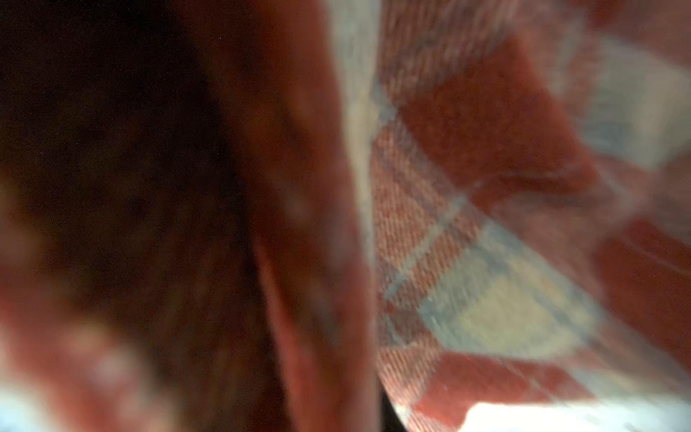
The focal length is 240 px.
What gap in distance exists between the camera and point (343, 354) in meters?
0.060

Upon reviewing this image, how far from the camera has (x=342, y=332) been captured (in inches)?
2.34

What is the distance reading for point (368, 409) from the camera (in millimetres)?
61
